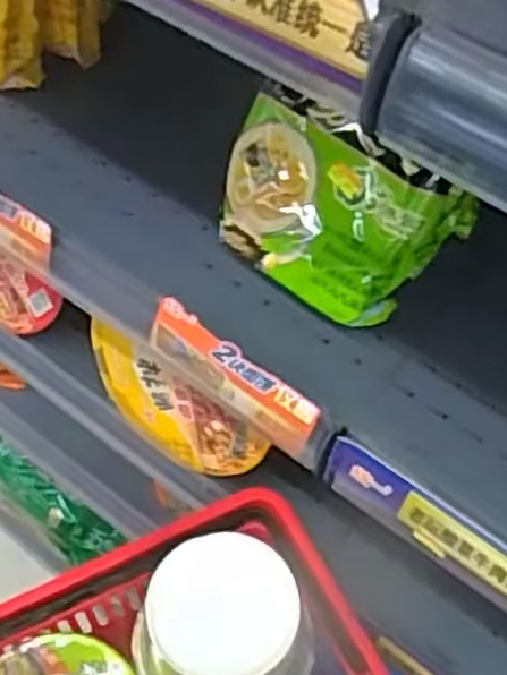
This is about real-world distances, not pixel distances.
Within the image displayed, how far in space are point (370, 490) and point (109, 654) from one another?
26.2 cm

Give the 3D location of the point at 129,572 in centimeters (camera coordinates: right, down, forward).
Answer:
(-9.5, 18.2, 67.2)

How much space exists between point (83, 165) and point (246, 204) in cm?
15.4

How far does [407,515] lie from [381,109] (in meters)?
0.285

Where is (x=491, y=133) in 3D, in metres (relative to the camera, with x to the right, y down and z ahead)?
(0.078, -0.066, 0.296)

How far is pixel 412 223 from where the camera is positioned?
523 millimetres

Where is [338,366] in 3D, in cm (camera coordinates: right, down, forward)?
(5.4, 1.9, 56.7)

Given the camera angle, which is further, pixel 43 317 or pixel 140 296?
pixel 43 317

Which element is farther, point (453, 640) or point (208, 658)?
point (453, 640)

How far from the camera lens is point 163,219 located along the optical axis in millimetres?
637

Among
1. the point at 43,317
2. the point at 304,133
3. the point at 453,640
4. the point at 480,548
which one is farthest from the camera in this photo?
the point at 43,317

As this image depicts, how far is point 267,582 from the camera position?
58.5 cm

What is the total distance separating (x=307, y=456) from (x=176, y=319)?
121mm

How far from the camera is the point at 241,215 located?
58.1 cm

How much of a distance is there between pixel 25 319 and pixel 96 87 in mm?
225

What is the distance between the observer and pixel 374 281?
0.535 m

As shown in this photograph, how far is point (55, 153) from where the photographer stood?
67.2 cm

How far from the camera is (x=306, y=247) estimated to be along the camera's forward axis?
0.554m

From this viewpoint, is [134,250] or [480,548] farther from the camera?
[134,250]

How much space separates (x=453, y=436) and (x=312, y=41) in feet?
0.952

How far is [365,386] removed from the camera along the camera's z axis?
1.835ft

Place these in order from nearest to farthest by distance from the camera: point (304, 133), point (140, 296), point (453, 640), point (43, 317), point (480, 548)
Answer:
point (480, 548), point (304, 133), point (140, 296), point (453, 640), point (43, 317)

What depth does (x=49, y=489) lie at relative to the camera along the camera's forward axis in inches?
47.20
